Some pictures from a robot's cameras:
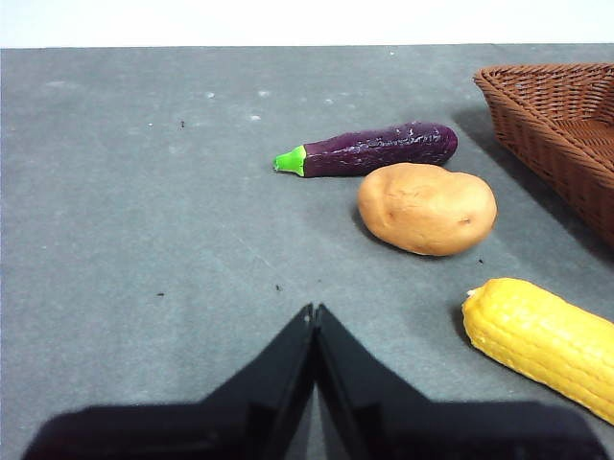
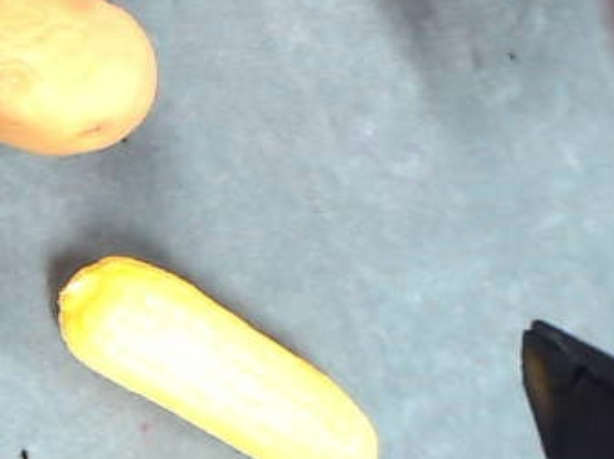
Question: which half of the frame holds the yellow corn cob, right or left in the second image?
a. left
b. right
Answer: a. left

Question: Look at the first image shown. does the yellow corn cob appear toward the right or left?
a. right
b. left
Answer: a. right

